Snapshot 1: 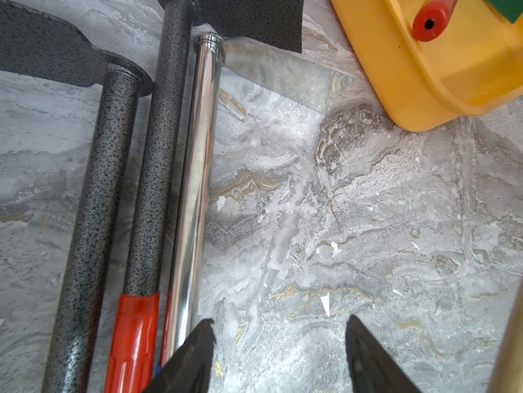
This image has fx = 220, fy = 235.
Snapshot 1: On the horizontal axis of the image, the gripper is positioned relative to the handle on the right.
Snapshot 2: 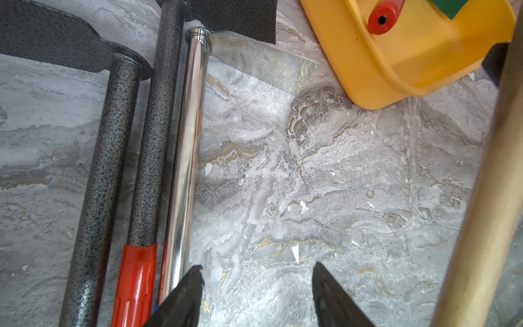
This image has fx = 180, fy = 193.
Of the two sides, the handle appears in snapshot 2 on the left.
